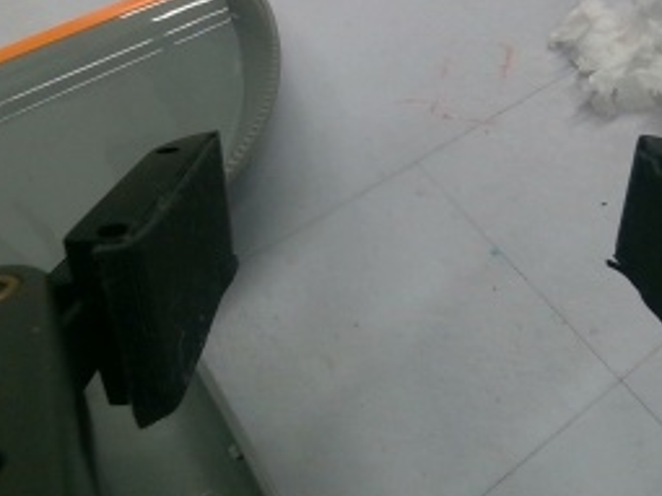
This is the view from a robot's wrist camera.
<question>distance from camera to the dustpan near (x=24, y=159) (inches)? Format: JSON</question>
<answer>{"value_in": 8.2}</answer>
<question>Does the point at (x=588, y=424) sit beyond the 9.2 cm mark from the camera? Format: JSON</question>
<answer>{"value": true}</answer>
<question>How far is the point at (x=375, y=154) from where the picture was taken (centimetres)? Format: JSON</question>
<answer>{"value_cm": 19.3}</answer>
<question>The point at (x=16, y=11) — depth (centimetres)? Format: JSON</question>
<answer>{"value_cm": 25.4}</answer>
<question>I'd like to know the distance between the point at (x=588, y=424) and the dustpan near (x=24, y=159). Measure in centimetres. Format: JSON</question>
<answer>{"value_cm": 20.1}</answer>
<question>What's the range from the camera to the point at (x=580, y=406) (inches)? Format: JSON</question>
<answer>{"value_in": 5.6}</answer>
